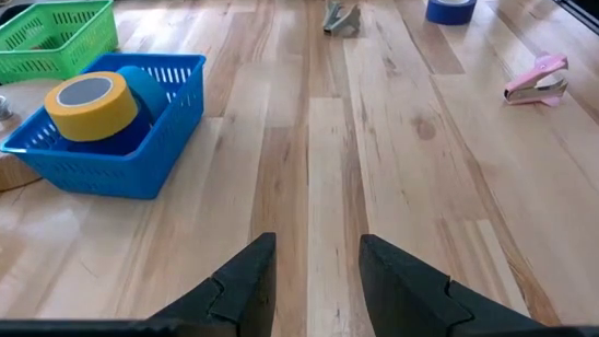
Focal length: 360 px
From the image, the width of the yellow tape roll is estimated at 0.060 meters.
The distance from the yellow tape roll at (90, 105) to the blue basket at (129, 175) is 0.060 meters.
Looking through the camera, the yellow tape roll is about 0.264 meters away.
